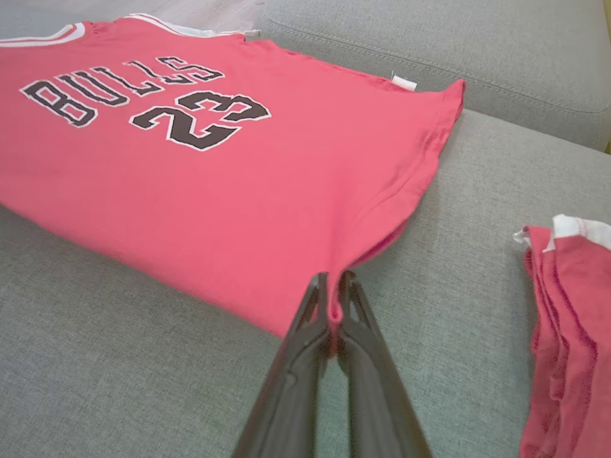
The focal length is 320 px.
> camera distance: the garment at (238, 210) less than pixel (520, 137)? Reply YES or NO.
YES.
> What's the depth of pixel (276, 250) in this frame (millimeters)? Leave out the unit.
183
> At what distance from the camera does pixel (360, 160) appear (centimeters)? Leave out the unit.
22.9
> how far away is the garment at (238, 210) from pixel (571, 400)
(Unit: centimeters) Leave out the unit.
19.7
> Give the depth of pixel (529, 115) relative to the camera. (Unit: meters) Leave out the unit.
0.406
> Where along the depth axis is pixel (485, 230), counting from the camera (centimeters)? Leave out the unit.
21.9
